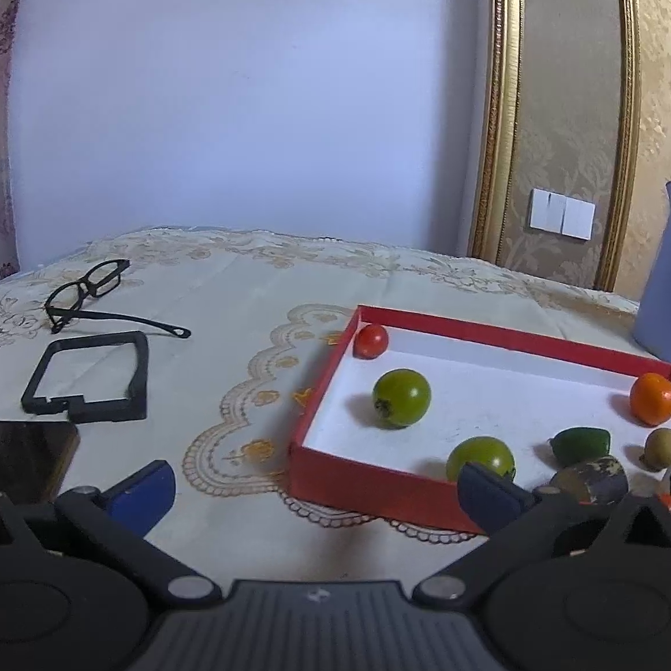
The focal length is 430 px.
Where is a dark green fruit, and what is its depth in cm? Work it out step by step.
Pixel: (402, 394)
Edges: (375, 410), (428, 384)
Size in pixels = √((428 - 375)² + (410 - 384)²) = 59 px
Real size ≈ 3.5 cm
Depth = focal length · real size / size in pixels = 430 · 3.5 / 59 = 25.5 cm
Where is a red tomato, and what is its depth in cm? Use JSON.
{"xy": [369, 345], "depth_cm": 32.8}
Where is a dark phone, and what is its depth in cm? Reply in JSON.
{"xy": [19, 459], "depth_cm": 19.0}
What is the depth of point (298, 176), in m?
0.920
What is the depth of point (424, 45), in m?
0.759
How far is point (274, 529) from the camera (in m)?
0.184
